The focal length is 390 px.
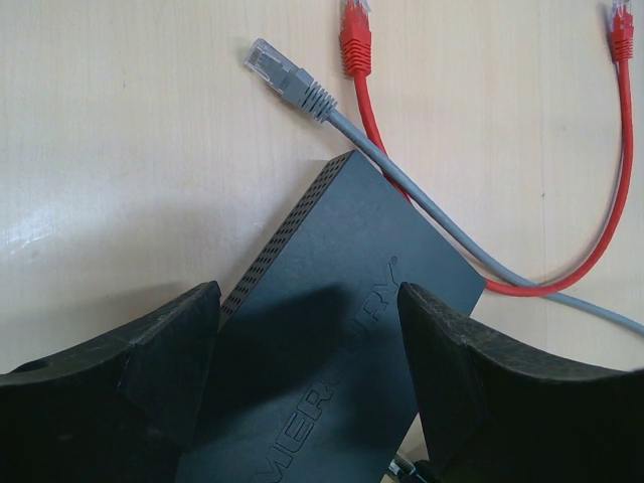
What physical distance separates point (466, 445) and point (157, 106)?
0.511 feet

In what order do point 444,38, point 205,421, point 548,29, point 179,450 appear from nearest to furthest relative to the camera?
point 179,450
point 205,421
point 444,38
point 548,29

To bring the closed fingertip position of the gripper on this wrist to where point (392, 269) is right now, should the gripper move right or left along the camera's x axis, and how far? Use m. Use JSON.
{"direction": "right", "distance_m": 0.035}

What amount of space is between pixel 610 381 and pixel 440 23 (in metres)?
0.227

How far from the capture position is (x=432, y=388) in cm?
10.9

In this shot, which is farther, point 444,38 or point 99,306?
point 444,38

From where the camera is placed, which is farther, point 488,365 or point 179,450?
point 179,450

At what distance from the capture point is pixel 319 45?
0.186m

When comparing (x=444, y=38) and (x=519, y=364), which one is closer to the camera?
(x=519, y=364)

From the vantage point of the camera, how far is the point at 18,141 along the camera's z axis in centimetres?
13.6

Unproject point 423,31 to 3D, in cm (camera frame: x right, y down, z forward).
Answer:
(5.4, -11.7, 21.3)

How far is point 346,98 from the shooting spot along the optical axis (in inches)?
7.57

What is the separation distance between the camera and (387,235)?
0.169 m

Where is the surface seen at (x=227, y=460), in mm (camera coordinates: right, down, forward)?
(-35, 77, 142)

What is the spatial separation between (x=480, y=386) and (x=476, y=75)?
0.209 metres

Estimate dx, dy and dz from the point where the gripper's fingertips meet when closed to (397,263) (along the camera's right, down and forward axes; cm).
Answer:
(3.8, -0.9, 2.2)

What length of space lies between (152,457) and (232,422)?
53 mm

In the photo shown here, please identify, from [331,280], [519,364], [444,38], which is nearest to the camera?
[519,364]

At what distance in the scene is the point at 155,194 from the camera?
0.508 ft

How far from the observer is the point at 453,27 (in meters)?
0.222

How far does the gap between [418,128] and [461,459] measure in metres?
0.168

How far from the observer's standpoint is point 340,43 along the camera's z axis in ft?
0.626

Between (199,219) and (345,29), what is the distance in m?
0.114

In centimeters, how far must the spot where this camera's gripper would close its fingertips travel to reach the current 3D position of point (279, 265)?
1.5

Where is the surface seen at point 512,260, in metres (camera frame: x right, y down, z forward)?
(0.116, 0.008, 0.243)

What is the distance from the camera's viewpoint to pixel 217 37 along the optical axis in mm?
165

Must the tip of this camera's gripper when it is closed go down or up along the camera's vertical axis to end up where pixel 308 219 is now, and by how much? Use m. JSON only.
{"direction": "up", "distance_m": 0.027}
